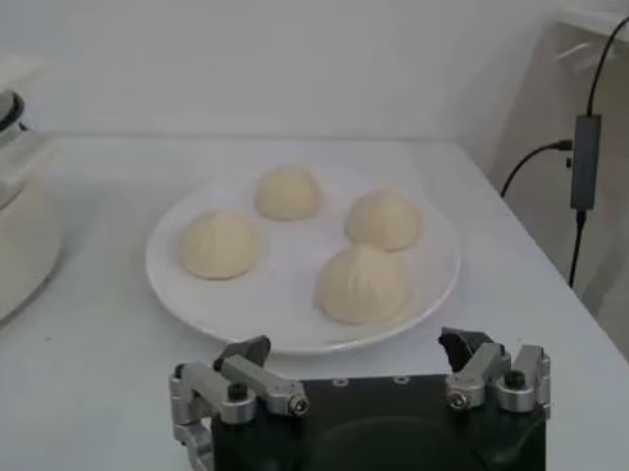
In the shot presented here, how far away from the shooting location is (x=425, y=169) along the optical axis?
2.101 ft

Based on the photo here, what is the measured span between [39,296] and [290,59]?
0.465 meters

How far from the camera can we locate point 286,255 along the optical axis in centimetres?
43.8

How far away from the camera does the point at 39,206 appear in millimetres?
405

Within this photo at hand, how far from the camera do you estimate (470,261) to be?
448 millimetres

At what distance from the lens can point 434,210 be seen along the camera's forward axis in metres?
0.479

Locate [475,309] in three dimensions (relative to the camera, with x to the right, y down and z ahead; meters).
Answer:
(0.150, 0.069, 0.384)

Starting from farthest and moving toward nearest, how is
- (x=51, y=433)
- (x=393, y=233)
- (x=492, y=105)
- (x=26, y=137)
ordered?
(x=492, y=105) → (x=393, y=233) → (x=26, y=137) → (x=51, y=433)

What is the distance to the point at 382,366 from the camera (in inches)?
12.81

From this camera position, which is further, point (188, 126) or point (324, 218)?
point (188, 126)

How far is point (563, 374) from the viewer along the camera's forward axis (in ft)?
1.062

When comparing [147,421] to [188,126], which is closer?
[147,421]

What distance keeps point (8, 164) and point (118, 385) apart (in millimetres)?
184

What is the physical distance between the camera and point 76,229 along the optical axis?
0.490 m

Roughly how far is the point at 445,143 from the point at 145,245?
520 mm

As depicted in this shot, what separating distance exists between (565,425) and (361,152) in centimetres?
49.1

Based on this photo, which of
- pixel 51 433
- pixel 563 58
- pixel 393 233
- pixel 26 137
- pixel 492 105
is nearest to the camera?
pixel 51 433

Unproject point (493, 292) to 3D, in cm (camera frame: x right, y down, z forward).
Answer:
(17.7, 5.6, 40.7)

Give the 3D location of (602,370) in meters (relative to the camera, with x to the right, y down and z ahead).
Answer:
(0.234, 0.110, 0.327)

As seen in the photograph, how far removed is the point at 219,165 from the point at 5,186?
0.338 m

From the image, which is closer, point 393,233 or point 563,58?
point 393,233

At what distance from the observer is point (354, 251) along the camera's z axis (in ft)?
1.231

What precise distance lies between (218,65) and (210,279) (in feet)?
1.298
